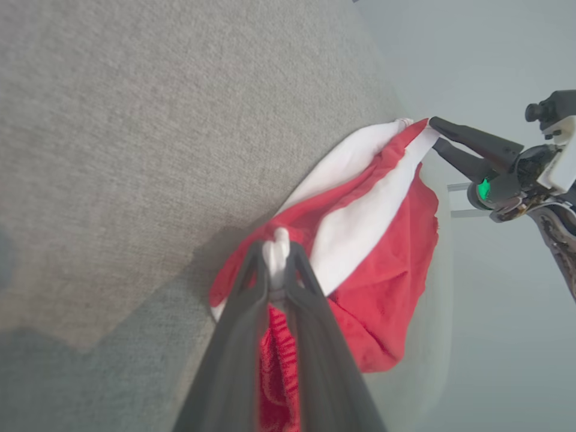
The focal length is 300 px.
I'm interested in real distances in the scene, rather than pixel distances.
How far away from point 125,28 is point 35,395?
0.123m

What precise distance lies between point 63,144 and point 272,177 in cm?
9.9

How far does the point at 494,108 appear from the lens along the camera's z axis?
2.511ft

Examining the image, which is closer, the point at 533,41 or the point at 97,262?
the point at 97,262

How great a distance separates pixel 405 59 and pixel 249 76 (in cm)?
66.3

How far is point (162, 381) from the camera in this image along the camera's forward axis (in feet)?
0.377

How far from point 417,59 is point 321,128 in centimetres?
61.2

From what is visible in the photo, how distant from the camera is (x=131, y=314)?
104mm

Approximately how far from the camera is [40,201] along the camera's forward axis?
0.082 m

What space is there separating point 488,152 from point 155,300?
0.944ft

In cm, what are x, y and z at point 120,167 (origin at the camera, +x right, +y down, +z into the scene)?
(-5.8, -1.7, 9.9)

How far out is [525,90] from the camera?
69.2 centimetres

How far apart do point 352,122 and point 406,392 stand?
384 mm

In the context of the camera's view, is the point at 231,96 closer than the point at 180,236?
No

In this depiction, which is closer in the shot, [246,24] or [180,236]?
[180,236]

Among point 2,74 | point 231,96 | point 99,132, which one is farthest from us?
point 231,96

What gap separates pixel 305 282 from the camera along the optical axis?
3.26 inches

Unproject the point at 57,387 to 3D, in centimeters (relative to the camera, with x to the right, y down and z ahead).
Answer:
(-7.1, 5.3, 8.7)

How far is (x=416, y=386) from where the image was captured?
45.6cm

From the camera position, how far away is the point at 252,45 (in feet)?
0.518

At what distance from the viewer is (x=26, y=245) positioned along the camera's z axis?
0.080 m

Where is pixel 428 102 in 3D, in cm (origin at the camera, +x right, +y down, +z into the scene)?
(37.6, -30.6, 79.2)

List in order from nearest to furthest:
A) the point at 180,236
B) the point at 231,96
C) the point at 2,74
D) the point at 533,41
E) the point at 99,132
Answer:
the point at 2,74, the point at 99,132, the point at 180,236, the point at 231,96, the point at 533,41
